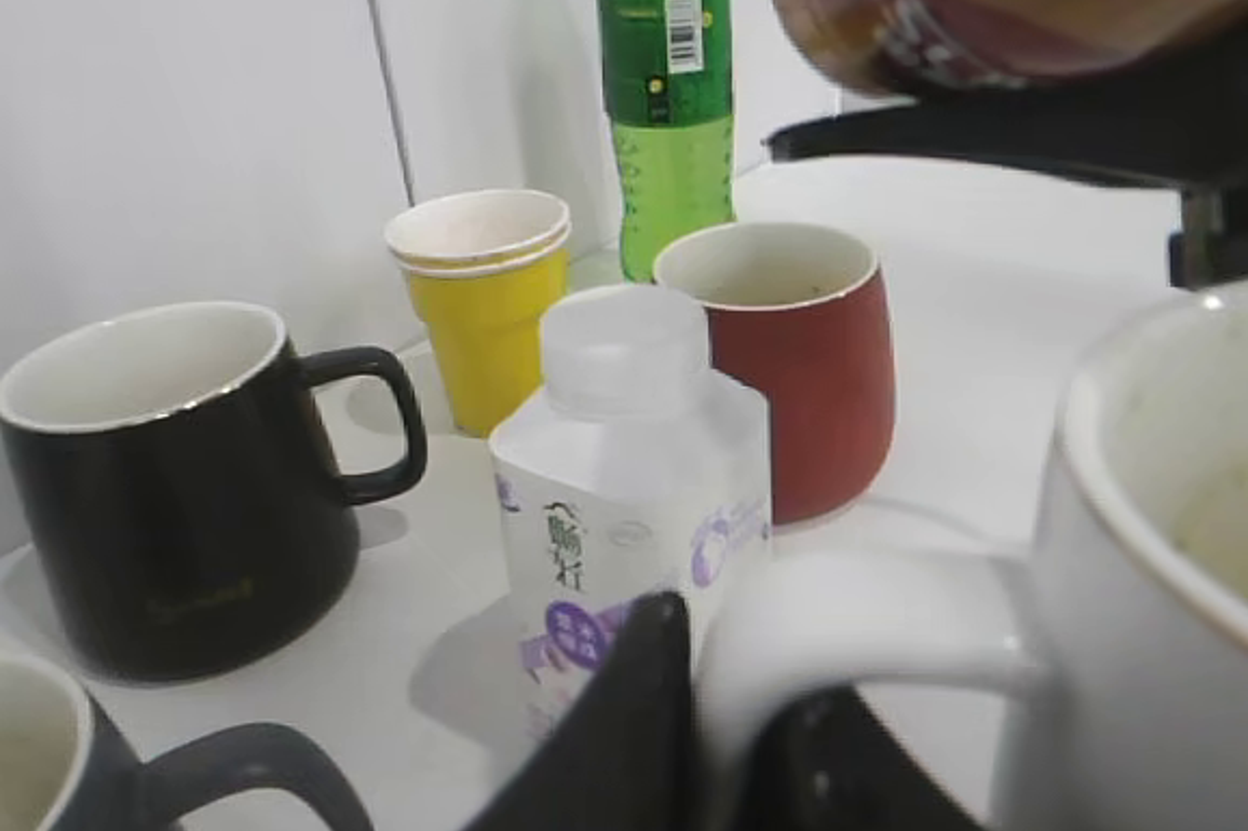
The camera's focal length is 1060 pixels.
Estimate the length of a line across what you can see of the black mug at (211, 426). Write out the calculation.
Real size ≈ 11.9 cm
Opposite edges: (176, 305), (278, 649)
Size in pixels = √((278 - 176)² + (649 - 305)²) = 359 px
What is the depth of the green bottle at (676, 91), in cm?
48.4
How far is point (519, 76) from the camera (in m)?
0.531
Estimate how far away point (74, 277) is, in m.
0.385
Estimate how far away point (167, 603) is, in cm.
30.7
